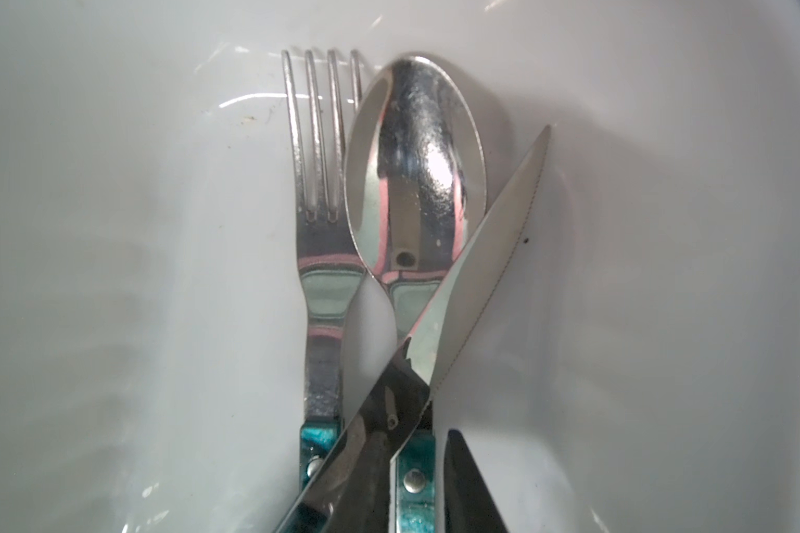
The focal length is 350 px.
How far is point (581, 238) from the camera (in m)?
0.110
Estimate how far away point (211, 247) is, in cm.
11.4
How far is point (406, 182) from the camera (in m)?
0.096
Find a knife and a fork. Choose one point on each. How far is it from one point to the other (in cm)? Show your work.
Knife: at (381, 426), depth ≈ 9.7 cm
Fork: at (329, 265), depth ≈ 10.9 cm
Gap across the image ≈ 4.5 cm
Depth gap = 10.9 − 9.7 = 1.2 cm
Distance = √(gap across the image² + depth gap²) = √(4.5² + 1.2²) = 4.7 cm
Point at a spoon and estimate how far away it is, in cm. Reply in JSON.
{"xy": [416, 183], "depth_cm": 9.6}
